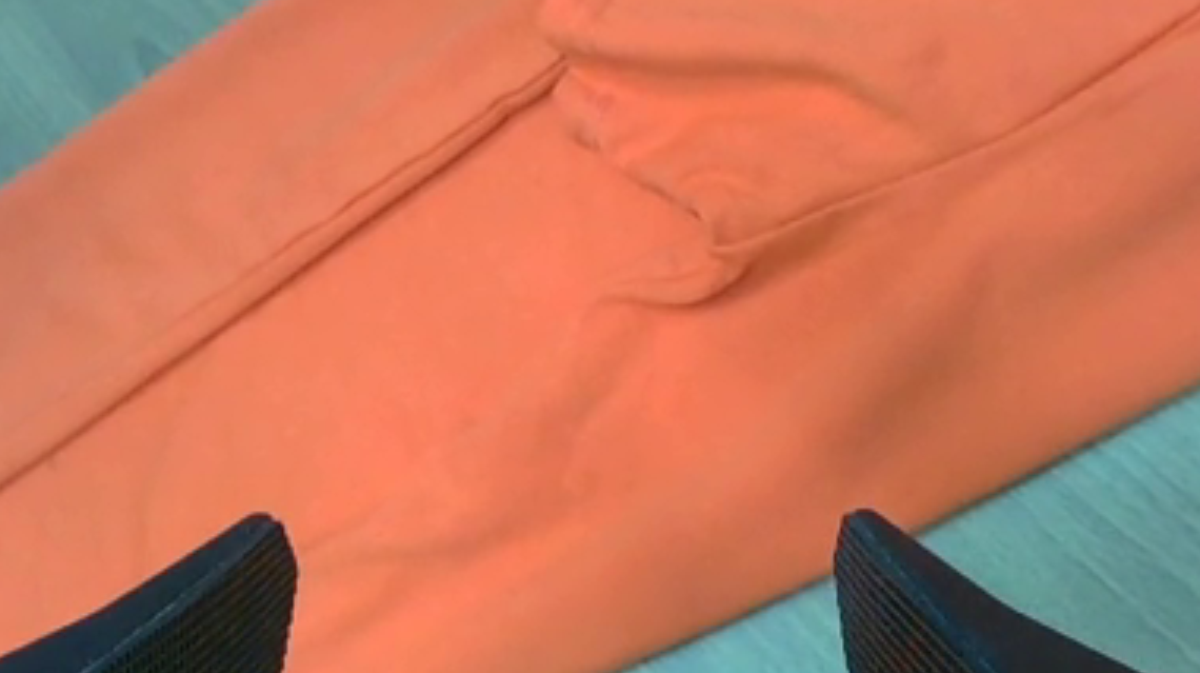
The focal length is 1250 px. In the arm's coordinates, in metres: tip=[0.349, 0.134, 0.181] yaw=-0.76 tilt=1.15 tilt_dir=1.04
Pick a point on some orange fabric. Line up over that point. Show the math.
Orange fabric: pixel (1015, 11)
Going straight down, the gripper lands at: (896, 594)
Offset right in the picture ≈ 0.039 m
Offset up in the picture ≈ 0.131 m
Picture right, in the arm's axes = (cos(yaw), sin(yaw)) = (cos(-0.76), sin(-0.76)) = (0.725, -0.689)
Picture up, in the arm's axes = (-sin(yaw), cos(yaw)) = (0.689, 0.725)
Move = offset right × picture right + offset up × picture up = 0.039 × (0.725, -0.689) + 0.131 × (0.689, 0.725) = (0.119, 0.068) m
Goal = tip + move = (0.349, 0.134) + (0.119, 0.068) = (0.468, 0.202) m
Distance to move = √(0.119² + 0.068²) = 0.137 m
Already lined up (within 0.02 m)? 0.137 ≥ 0.02, so no
